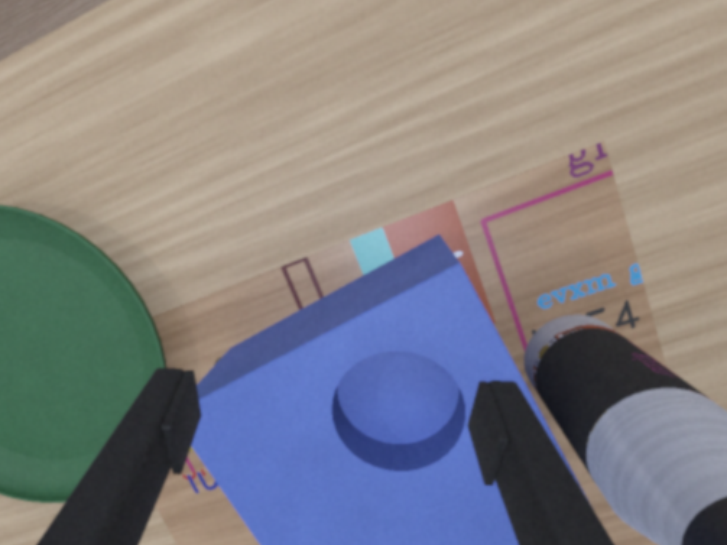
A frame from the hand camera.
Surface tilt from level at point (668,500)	70 deg
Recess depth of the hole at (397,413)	18 mm
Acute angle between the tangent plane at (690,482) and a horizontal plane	70 deg
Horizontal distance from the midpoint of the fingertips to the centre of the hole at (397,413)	32 mm
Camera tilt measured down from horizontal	77 deg
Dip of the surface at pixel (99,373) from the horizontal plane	0 deg
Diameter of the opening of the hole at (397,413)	47 mm
